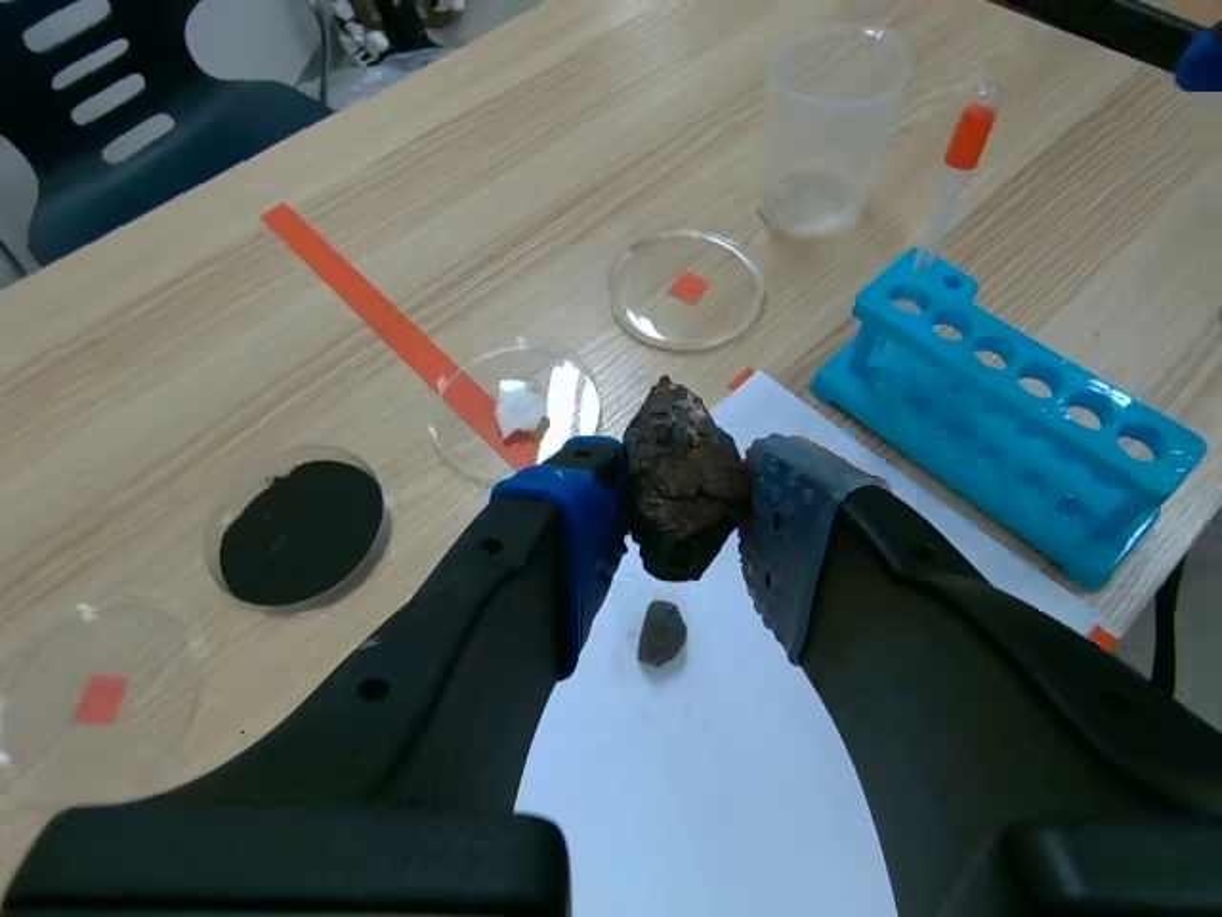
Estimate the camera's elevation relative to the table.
32.5 centimeters.
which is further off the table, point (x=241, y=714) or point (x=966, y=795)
Point (x=966, y=795).
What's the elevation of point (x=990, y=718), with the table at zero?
23.8 centimeters.
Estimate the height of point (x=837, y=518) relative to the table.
22.1 centimeters.
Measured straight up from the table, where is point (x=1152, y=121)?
0.0 centimeters.
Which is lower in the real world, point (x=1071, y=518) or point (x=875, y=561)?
Point (x=1071, y=518).
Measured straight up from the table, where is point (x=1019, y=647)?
24.4 centimeters.
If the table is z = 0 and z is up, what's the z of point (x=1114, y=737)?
25.2 centimeters.
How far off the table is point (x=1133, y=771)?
25.4 centimeters.
